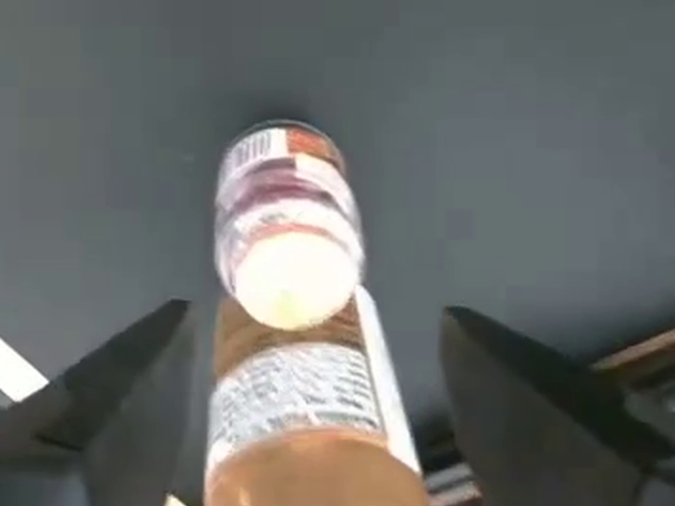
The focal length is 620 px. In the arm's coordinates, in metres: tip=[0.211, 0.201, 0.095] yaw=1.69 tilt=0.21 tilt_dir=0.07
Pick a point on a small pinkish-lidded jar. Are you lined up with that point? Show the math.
Small pinkish-lidded jar: at (291, 231)
Where the gripper would land: (302, 102)
Offset right in the picture ≈ -0.004 m
Offset up in the picture ≈ -0.012 m
Picture right, in the arm's axes = (cos(yaw), sin(yaw)) = (cos(1.69), sin(1.69)) = (-0.119, 0.993)
Picture up, in the arm's axes = (-sin(yaw), cos(yaw)) = (-0.993, -0.119)
Move = offset right * picture right + offset up * picture up = -0.004 * (-0.119, 0.993) + (-0.012) * (-0.993, -0.119) = (0.012, -0.003) m
New position = tip + move = (0.211, 0.201) + (0.012, -0.003) = (0.223, 0.198) m
Length of the move = sqrt(0.012^2 + (-0.003)^2) = 0.012 m
Lined up (within 0.02 m)? 0.012 < 0.02, so yes
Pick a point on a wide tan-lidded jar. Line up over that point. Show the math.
Wide tan-lidded jar: at (301, 417)
Where the gripper would land: (302, 102)
Offset right in the picture ≈ -0.002 m
Offset up in the picture ≈ -0.043 m
Picture right, in the arm's axes = (cos(yaw), sin(yaw)) = (cos(1.69), sin(1.69)) = (-0.119, 0.993)
Picture up, in the arm's axes = (-sin(yaw), cos(yaw)) = (-0.993, -0.119)
Move = offset right * picture right + offset up * picture up = -0.002 * (-0.119, 0.993) + (-0.043) * (-0.993, -0.119) = (0.043, 0.003) m
New position = tip + move = (0.211, 0.201) + (0.043, 0.003) = (0.254, 0.204) m
Length of the move = sqrt(0.043^2 + 0.003^2) = 0.043 m
Lined up before the move (within 0.02 m)? 0.043 >= 0.02, so no
